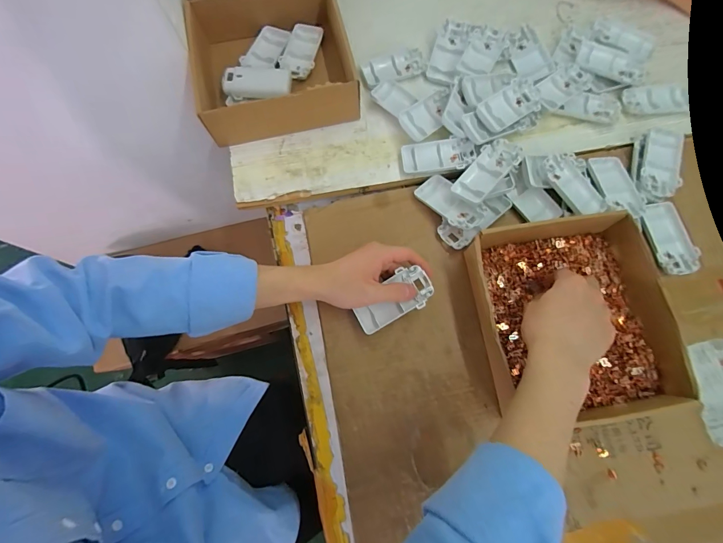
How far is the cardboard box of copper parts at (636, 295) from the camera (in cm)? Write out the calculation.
Edge pixels: (481, 330), (669, 304)
Real size ~ 21.1 cm
Apparent size = sqrt((669 - 481)**2 + (330 - 304)**2) = 190 px
Focal length ~ 350 px
Distance from the camera = focal length * real size / apparent size = 350 * 21.1 / 190 = 38.9 cm
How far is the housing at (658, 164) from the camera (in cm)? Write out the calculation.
Edge pixels: (663, 130), (659, 199)
Real size ~ 9.4 cm
Apparent size = sqrt((663 - 659)**2 + (199 - 130)**2) = 69 px
Distance from the camera = focal length * real size / apparent size = 350 * 9.4 / 69 = 47.7 cm
